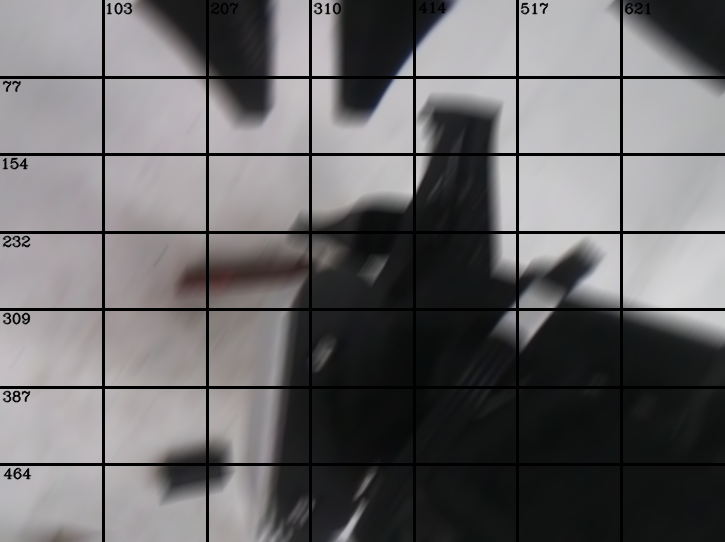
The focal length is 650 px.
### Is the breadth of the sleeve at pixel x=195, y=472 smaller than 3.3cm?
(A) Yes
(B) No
(A) Yes

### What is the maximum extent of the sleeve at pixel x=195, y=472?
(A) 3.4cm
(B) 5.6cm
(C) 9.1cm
(A) 3.4cm

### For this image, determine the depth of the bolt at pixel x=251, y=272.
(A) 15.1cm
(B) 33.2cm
(B) 33.2cm

